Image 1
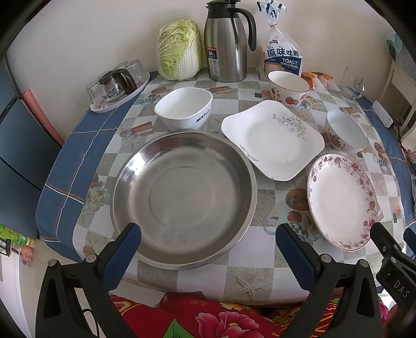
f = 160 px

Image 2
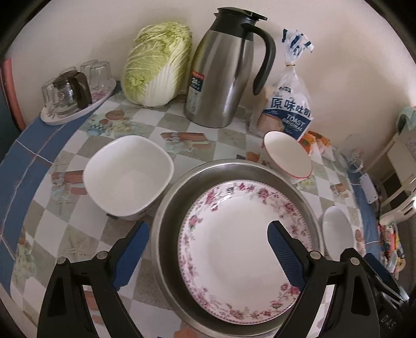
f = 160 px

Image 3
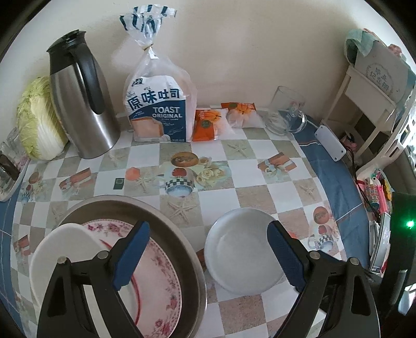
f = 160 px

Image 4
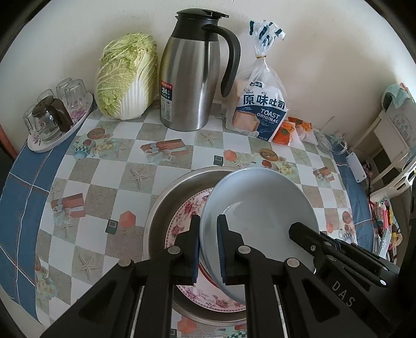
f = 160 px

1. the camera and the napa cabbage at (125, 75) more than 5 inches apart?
yep
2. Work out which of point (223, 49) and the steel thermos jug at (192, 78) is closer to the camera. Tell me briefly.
Pretty sure it's the steel thermos jug at (192, 78).
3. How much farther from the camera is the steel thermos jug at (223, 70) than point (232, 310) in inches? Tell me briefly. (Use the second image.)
Estimated 5 inches.
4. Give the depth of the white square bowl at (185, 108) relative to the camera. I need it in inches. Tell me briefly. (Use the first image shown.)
It's 14 inches away.
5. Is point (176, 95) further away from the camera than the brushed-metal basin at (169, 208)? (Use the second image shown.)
yep
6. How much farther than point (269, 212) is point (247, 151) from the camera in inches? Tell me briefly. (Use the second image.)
Roughly 4 inches.
